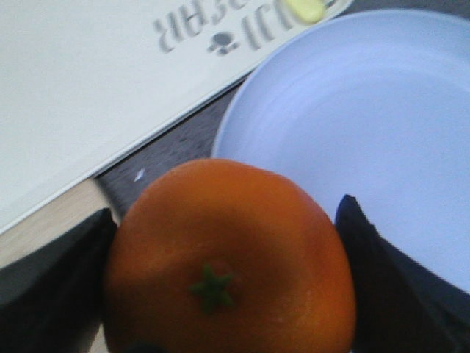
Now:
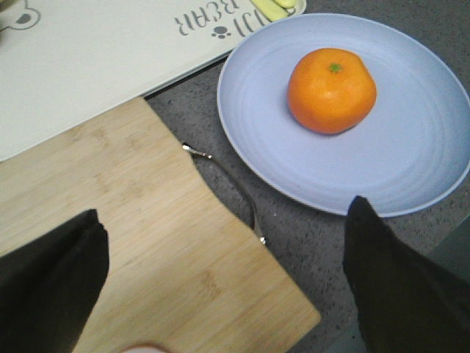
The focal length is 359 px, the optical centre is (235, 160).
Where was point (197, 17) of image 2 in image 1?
[189, 17]
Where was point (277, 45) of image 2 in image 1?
[311, 67]
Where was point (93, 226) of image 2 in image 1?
on the gripper
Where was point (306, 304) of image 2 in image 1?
out of view
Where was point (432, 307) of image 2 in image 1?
on the gripper
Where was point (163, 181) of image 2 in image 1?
hidden
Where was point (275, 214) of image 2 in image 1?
out of view
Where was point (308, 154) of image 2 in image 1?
hidden
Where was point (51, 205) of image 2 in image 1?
out of view
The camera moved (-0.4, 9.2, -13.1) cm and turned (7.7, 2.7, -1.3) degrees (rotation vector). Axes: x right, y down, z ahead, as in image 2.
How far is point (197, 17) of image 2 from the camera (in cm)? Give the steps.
Same point in image 1: (189, 17)
Lens distortion: small
Corrected for the turn = (189, 17) rotated by (-7.7, -2.7, 1.3) degrees = (177, 68)
Parallax in y = 68 - 17 = 51 px
Pixels from centre = 68 - 160 = -92 px
Depth = (focal length * move down - pixels from centre * move ahead) / parallax = (359 * 9.2 - (-92) * (-13.1)) / 51 = (3302.8 - 1205.2) / 51 = 2097.6 / 51 = 41.1 cm
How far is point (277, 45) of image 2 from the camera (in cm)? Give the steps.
Same point in image 1: (311, 67)
Lens distortion: small
Corrected for the turn = (311, 67) rotated by (-7.7, -2.7, 1.3) degrees = (293, 119)
Parallax in y = 119 - 45 = 74 px
Pixels from centre = 119 - 160 = -41 px
Depth = (focal length * move down - pixels from centre * move ahead) / parallax = (359 * 9.2 - (-41) * (-13.1)) / 74 = (3302.8 - 537.1) / 74 = 2765.7 / 74 = 37.4 cm
